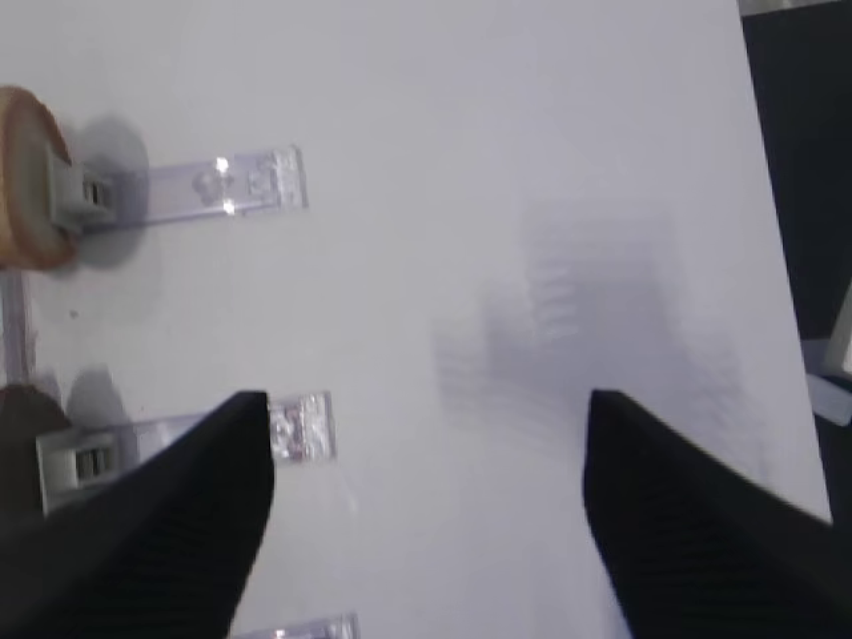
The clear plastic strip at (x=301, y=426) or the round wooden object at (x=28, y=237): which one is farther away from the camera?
The clear plastic strip

